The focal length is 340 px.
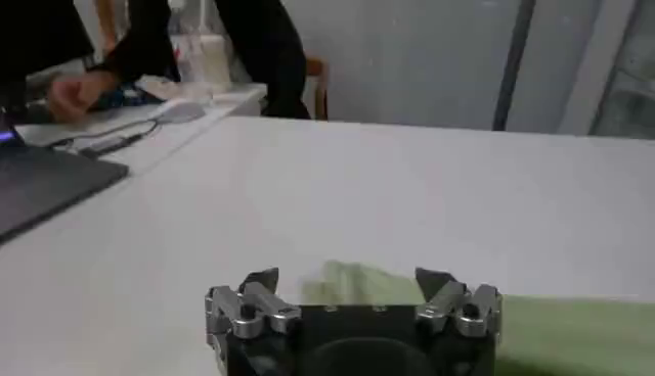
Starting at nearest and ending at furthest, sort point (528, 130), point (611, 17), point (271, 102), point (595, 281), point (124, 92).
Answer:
point (595, 281), point (124, 92), point (271, 102), point (611, 17), point (528, 130)

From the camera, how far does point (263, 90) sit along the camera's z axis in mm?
932

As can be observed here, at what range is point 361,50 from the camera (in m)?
1.795

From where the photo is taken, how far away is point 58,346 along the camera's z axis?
0.260 meters

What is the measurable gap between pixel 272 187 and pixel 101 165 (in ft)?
0.901

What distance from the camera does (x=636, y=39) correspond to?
1.236 m

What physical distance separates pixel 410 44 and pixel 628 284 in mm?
1664

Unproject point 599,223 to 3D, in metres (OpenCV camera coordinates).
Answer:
(0.308, 0.035, 0.381)

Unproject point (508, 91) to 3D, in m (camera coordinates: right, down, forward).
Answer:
(0.925, -0.520, 1.728)

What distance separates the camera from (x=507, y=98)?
1.745 m

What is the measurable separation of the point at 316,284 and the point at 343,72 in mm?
1734

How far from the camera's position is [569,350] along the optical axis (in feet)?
0.802

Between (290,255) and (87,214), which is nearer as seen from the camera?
(290,255)

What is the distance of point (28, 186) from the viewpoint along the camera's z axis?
1.514 feet

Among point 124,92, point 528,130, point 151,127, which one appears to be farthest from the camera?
point 528,130

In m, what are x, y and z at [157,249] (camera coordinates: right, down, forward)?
(-0.181, 0.061, 0.356)

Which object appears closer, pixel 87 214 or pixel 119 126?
pixel 87 214

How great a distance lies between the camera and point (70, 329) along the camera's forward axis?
27.4 cm

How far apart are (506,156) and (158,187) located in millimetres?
525

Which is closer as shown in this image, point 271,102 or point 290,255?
point 290,255

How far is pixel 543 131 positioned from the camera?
1785 mm

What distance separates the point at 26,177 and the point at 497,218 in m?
0.640

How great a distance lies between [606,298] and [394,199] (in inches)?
8.91
